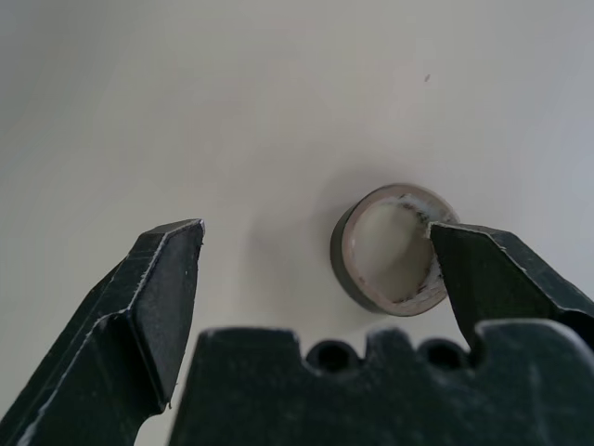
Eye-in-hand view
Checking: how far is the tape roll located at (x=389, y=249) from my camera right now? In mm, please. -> The tape roll located at (x=389, y=249) sits about 143 millimetres away.
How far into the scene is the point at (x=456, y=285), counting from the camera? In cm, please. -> The point at (x=456, y=285) sits about 9 centimetres away.
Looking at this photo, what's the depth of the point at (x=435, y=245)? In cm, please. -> Around 10 centimetres.
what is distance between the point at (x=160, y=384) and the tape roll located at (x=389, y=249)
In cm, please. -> It comes to 10 centimetres.
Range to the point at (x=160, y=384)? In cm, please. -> Looks like 7 centimetres.
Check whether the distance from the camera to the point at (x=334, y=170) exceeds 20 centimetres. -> No
